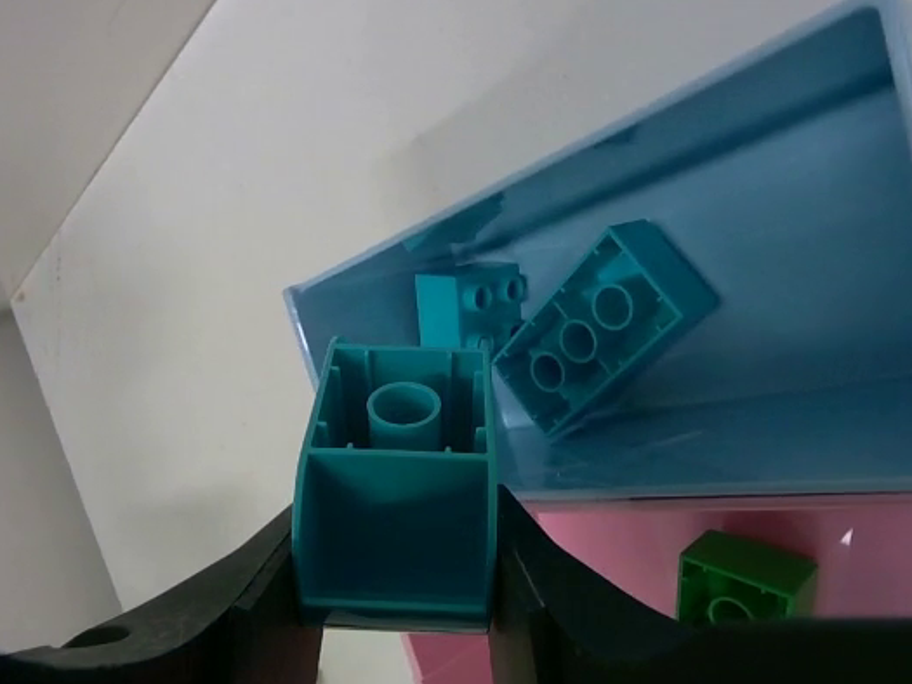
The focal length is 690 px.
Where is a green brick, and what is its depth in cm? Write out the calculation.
Location: (733, 578)
Edges: (680, 578), (815, 578)
Apparent size = 815 - 680 = 135 px
Actual size ≈ 3.5 cm
Distance = focal length * actual size / apparent size = 690 * 3.5 / 135 = 17.9 cm
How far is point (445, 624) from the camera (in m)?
0.115
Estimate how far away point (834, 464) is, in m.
0.124
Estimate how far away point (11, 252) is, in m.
0.591
